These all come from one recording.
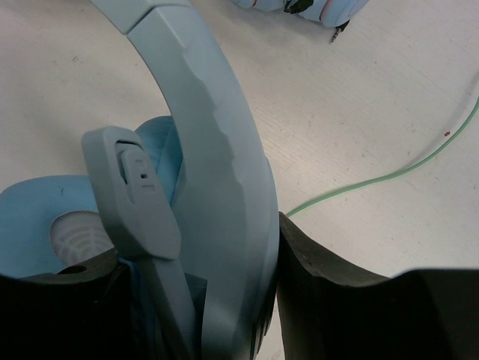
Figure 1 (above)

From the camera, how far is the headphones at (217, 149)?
7.8 cm

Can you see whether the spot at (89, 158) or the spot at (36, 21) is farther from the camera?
the spot at (36, 21)

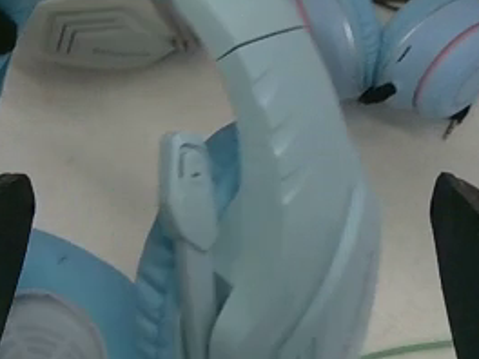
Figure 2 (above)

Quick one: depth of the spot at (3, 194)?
13.9 cm

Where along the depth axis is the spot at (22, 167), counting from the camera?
48.8 cm

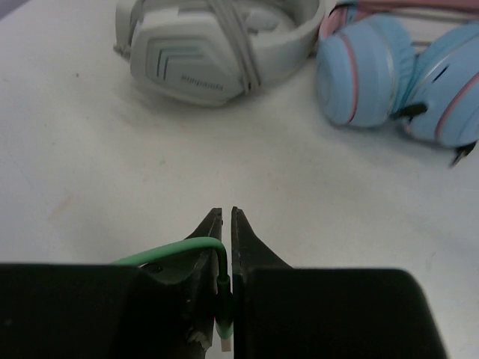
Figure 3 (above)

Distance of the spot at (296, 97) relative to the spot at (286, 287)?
27.8 cm

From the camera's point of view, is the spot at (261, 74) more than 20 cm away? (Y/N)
Y

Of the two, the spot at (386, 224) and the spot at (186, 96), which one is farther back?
the spot at (186, 96)

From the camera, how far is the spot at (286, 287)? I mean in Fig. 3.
3.2 cm

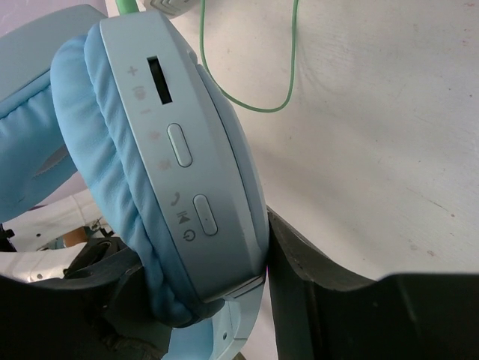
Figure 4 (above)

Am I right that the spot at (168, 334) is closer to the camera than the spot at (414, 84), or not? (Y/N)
Y

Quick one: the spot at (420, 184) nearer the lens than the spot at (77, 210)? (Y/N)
Y

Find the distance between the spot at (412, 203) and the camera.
27.0 cm

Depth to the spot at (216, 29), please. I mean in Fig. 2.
18.5 cm

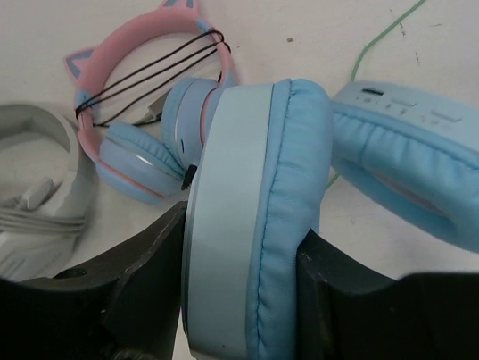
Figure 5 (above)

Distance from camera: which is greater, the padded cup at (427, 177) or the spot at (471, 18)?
the spot at (471, 18)

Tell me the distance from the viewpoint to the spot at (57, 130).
36.0 cm

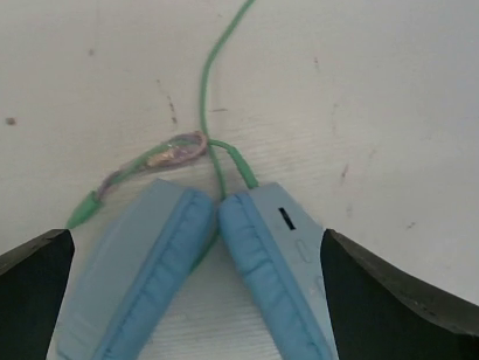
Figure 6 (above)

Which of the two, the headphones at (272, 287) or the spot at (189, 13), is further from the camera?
the spot at (189, 13)

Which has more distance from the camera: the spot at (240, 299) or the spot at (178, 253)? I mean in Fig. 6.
the spot at (240, 299)

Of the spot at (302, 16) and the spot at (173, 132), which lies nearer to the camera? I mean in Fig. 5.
the spot at (173, 132)

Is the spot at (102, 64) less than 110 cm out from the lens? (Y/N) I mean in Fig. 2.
Y

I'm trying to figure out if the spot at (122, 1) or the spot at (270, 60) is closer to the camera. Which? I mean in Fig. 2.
the spot at (270, 60)

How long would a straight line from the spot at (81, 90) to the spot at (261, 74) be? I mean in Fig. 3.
23.9 cm

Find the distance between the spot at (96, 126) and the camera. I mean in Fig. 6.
31.3 cm

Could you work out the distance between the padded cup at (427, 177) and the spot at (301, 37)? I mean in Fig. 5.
25.2 cm

